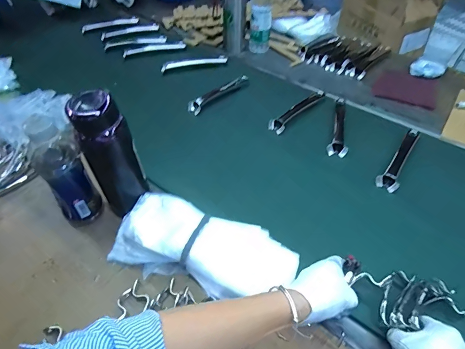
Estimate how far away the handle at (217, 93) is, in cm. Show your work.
Edges: (187, 111), (248, 79)
Physical size ~ 18.0 cm
Size in the image = sqrt((248 - 187)**2 + (111 - 79)**2) = 69 px
Focal length ~ 340 px
Depth = focal length * physical size / size in the image = 340 * 18.0 / 69 = 88.7 cm
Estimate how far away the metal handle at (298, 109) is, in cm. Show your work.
Edges: (273, 130), (320, 91)
Physical size ~ 15.1 cm
Size in the image = sqrt((320 - 273)**2 + (130 - 91)**2) = 61 px
Depth = focal length * physical size / size in the image = 340 * 15.1 / 61 = 84.2 cm
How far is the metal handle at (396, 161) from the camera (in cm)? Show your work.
Edges: (418, 131), (378, 187)
Physical size ~ 14.6 cm
Size in the image = sqrt((418 - 378)**2 + (187 - 131)**2) = 69 px
Depth = focal length * physical size / size in the image = 340 * 14.6 / 69 = 71.9 cm
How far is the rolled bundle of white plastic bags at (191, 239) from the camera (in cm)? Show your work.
Edges: (121, 221), (291, 282)
Physical size ~ 29.6 cm
Size in the image = sqrt((291 - 121)**2 + (282 - 221)**2) = 181 px
Depth = focal length * physical size / size in the image = 340 * 29.6 / 181 = 55.6 cm
